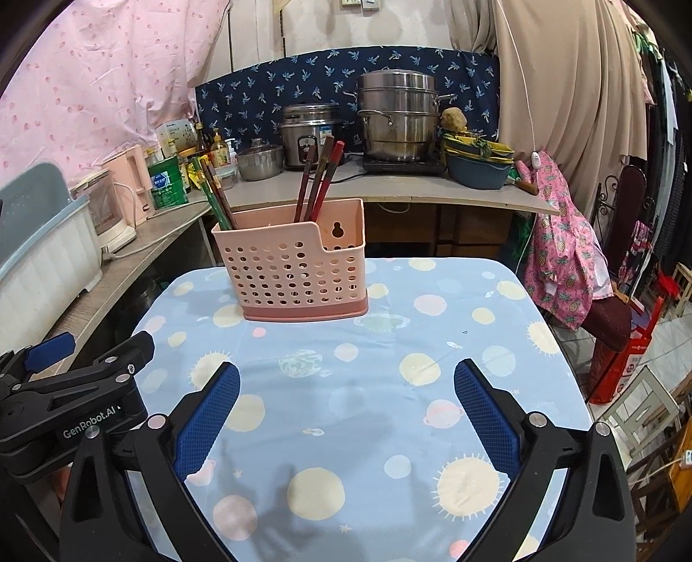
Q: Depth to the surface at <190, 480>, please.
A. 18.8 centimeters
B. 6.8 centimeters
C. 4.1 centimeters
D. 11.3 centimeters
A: A
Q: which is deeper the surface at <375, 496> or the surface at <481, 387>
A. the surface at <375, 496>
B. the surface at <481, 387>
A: A
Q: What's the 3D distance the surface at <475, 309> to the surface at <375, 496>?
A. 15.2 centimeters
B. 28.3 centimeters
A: B
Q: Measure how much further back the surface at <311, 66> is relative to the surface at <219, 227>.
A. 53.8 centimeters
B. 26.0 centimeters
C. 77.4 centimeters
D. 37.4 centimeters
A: A
